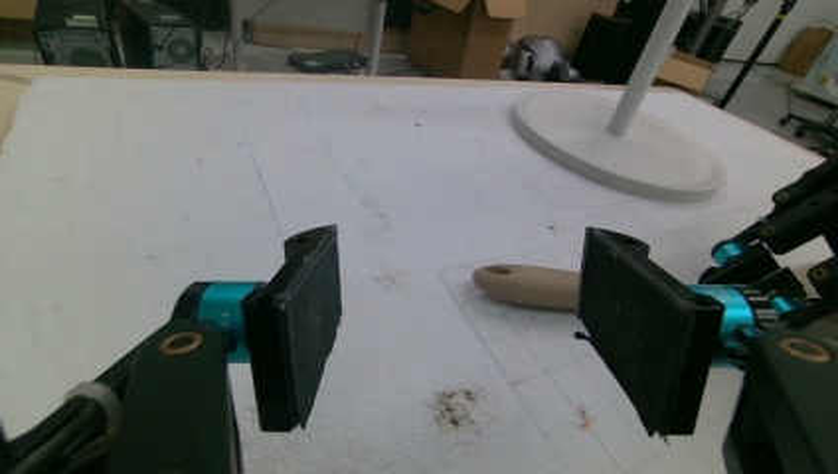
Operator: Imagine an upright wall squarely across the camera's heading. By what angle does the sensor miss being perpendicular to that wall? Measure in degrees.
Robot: 53 deg
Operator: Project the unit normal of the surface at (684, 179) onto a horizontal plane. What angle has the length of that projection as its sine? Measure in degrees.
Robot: 1 deg
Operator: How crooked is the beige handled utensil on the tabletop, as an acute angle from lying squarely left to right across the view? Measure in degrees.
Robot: 8 deg
